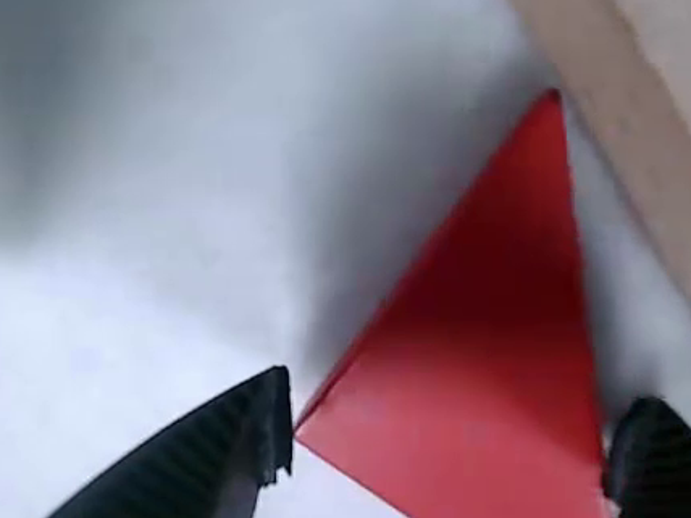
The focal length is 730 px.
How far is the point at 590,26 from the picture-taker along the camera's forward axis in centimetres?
9.0

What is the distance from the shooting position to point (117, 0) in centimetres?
10.7

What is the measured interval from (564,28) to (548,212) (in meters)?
0.025

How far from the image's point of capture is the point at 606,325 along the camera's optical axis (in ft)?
0.372

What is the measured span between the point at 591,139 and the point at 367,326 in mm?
44

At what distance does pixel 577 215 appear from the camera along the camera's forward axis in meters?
0.106

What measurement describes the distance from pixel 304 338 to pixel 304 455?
2.6cm

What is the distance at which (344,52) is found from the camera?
10.4 cm

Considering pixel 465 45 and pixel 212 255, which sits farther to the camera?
pixel 212 255

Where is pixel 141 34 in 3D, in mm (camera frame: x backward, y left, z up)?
(-109, 31, 34)

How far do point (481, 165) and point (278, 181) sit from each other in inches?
1.23

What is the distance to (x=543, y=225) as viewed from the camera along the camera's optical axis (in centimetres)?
10.4

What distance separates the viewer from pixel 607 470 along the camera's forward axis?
0.375 ft

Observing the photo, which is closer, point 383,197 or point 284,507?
point 383,197

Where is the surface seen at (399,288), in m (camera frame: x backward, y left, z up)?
(-0.112, -0.008, -0.004)

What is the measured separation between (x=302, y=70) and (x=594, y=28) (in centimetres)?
4.0

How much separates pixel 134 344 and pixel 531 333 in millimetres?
71

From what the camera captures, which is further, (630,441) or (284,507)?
(284,507)

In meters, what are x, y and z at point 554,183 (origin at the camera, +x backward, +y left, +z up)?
(-0.102, -0.029, 0.011)

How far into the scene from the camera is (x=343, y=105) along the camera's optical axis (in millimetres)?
108

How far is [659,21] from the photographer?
94mm
